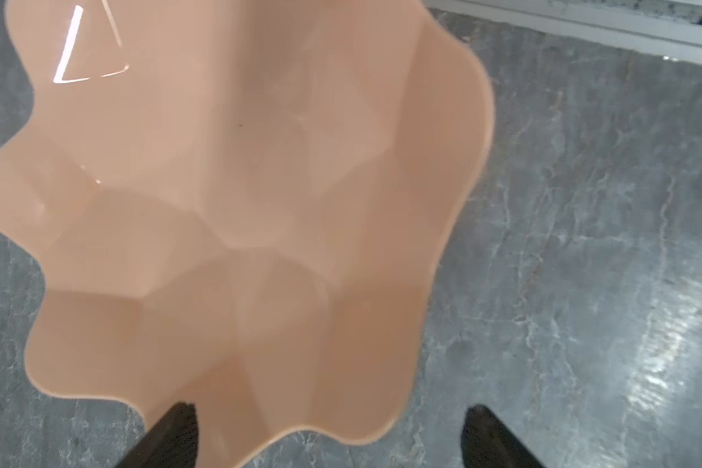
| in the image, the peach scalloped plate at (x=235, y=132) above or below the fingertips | Above |
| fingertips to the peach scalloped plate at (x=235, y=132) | Left: 53 millimetres, up: 25 millimetres, forward: 153 millimetres |
